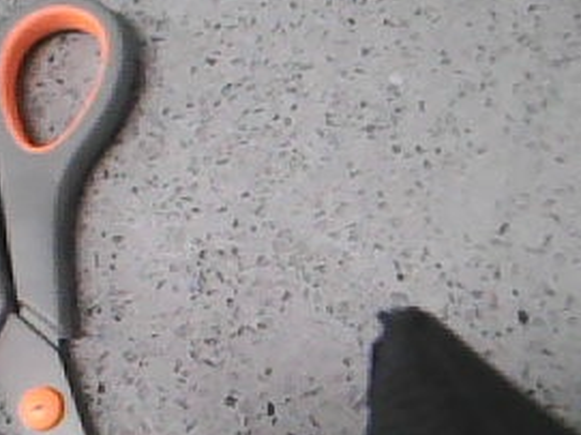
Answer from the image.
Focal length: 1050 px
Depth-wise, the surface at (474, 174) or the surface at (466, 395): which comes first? surface at (466, 395)
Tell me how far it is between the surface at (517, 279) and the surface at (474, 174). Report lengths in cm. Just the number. 2.7
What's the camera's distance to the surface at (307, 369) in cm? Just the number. 24.2
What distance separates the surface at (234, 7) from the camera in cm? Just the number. 28.1
